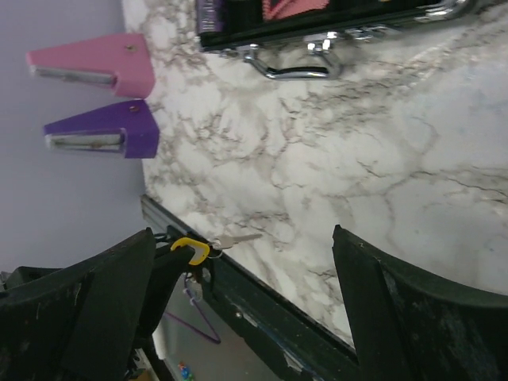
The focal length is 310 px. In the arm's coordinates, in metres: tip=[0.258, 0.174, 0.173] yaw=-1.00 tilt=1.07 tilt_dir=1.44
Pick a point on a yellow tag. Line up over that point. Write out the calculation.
Yellow tag: pixel (202, 249)
Going straight down, the gripper lands at: (416, 184)
Offset right in the image ≈ -0.120 m
Offset up in the image ≈ -0.065 m
Image right, in the arm's axes = (cos(yaw), sin(yaw)) = (cos(-1.00), sin(-1.00)) = (0.540, -0.841)
Image up, in the arm's axes = (-sin(yaw), cos(yaw)) = (0.841, 0.540)
Move = offset right × image right + offset up × image up = -0.120 × (0.540, -0.841) + (-0.065) × (0.841, 0.540) = (-0.119, 0.066) m
Target = tip + move = (0.258, 0.174) + (-0.119, 0.066) = (0.139, 0.240) m
Length of the move = √((-0.119)² + 0.066²) = 0.136 m
Lined up to begin with (within 0.02 m)? 0.136 ≥ 0.02, so no
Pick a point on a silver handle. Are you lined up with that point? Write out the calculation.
Silver handle: pixel (318, 49)
Going straight down, the gripper lands at: (416, 184)
Offset right in the image ≈ -0.069 m
Offset up in the image ≈ 0.100 m
Image right, in the arm's axes = (cos(yaw), sin(yaw)) = (cos(-1.00), sin(-1.00)) = (0.540, -0.841)
Image up, in the arm's axes = (-sin(yaw), cos(yaw)) = (0.841, 0.540)
Move = offset right × image right + offset up × image up = -0.069 × (0.540, -0.841) + 0.100 × (0.841, 0.540) = (0.047, 0.112) m
Target = tip + move = (0.258, 0.174) + (0.047, 0.112) = (0.305, 0.286) m
Length of the move = √(0.047² + 0.112²) = 0.121 m
Lined up (within 0.02 m)? 0.121 ≥ 0.02, so no
